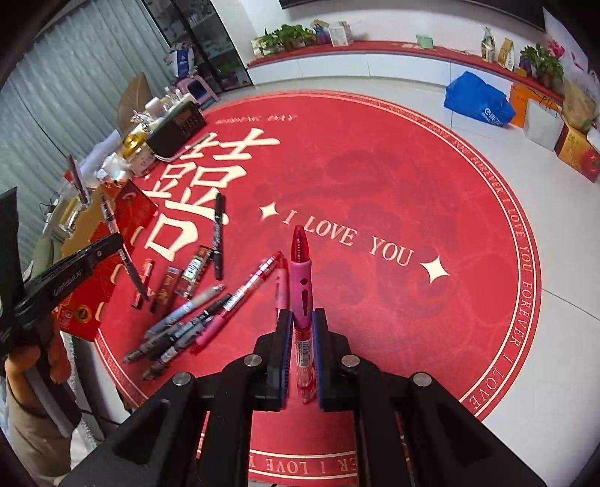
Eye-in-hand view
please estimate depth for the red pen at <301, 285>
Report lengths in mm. approx. 103 mm
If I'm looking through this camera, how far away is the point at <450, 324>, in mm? approx. 157 mm
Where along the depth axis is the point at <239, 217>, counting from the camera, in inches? approx. 11.2 in
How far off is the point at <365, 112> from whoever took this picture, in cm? approx. 33.0 cm
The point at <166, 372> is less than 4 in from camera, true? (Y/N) N
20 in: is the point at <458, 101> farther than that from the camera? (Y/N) Y
